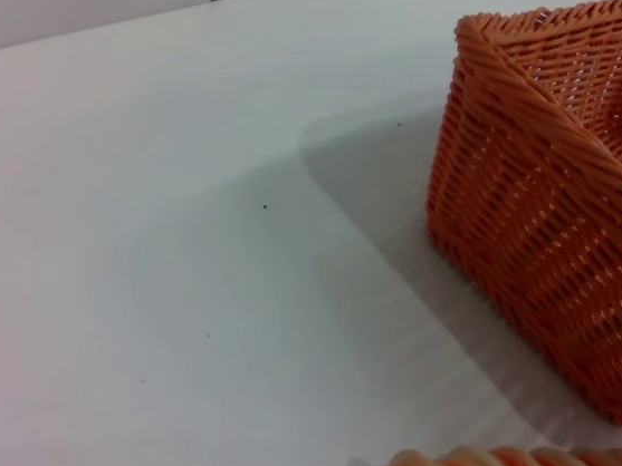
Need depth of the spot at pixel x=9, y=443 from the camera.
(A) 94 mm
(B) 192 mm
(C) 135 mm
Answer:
B
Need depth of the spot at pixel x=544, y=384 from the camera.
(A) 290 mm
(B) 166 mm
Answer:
A
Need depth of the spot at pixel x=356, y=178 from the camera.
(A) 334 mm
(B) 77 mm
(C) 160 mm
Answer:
A
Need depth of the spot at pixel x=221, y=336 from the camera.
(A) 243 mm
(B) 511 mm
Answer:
A
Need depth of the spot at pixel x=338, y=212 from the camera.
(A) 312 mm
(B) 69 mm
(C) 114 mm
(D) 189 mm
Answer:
A
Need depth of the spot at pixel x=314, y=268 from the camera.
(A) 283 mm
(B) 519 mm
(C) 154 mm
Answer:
A
